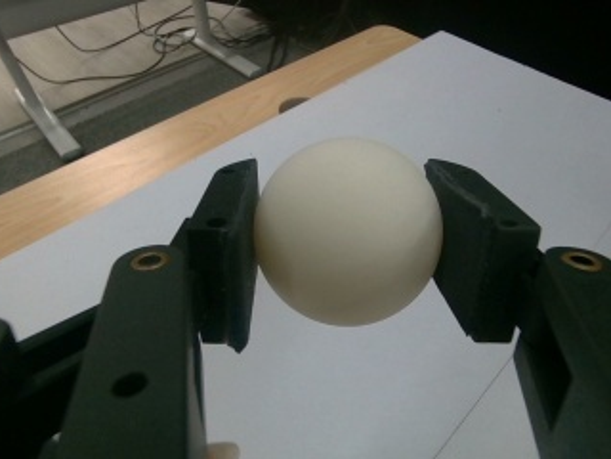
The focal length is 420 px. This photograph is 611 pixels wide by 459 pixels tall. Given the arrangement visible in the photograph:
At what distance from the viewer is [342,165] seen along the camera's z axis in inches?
3.81

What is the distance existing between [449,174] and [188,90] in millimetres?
1855

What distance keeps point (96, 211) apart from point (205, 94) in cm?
154.2

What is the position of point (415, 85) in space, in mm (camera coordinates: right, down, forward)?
(129, -170, 484)

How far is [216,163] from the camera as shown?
0.39 m

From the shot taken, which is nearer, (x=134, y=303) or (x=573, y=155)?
(x=134, y=303)

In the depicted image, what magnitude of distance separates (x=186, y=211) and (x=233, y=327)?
27.3 centimetres

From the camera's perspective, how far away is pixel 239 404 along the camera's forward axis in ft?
0.79

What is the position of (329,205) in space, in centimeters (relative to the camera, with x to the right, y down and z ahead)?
(0.5, -0.5, 9.2)

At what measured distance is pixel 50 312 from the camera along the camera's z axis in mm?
282

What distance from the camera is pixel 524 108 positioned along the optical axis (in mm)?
455

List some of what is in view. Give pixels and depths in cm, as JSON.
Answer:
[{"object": "plain ping-pong ball", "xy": [348, 230], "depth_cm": 9.1}]

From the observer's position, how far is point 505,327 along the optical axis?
0.288 feet

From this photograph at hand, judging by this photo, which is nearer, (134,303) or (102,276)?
(134,303)

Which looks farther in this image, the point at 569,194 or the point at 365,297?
the point at 569,194

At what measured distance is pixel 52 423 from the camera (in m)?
0.07

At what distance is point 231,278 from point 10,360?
0.04 meters

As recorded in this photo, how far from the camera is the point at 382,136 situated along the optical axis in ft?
1.37
